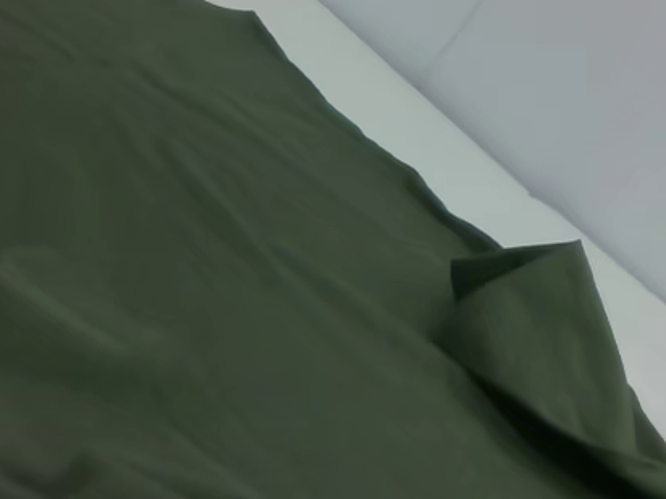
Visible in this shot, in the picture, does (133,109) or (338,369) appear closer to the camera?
(338,369)

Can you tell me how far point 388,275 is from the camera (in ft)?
1.721

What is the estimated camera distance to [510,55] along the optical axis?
41.66 inches

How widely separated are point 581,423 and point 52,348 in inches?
10.74

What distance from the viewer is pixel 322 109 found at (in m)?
0.744

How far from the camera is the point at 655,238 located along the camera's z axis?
0.955 meters

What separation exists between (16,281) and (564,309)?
293 millimetres

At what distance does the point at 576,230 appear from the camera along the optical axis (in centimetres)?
97.9

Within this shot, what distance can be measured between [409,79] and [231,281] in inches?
29.88

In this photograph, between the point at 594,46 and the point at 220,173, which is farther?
the point at 594,46

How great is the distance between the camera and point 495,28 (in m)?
1.071

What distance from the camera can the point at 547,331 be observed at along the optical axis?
48.1cm

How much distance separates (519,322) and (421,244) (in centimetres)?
13.8

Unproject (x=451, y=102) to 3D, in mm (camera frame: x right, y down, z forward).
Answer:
(129, -160, 1093)

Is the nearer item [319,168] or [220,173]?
[220,173]

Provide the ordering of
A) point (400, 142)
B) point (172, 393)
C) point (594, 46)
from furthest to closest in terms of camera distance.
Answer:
1. point (594, 46)
2. point (400, 142)
3. point (172, 393)

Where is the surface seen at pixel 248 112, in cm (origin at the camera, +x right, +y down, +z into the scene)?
(-5.4, -8.7, 62.1)

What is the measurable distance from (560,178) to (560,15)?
0.547 ft

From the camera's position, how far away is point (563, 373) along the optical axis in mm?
472

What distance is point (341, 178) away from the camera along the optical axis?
0.628 meters

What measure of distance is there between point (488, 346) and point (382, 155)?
0.280 meters

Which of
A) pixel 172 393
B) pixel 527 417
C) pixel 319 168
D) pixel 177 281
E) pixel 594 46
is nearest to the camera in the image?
pixel 172 393

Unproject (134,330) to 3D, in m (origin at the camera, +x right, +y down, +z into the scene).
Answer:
(-0.066, 0.027, 0.323)
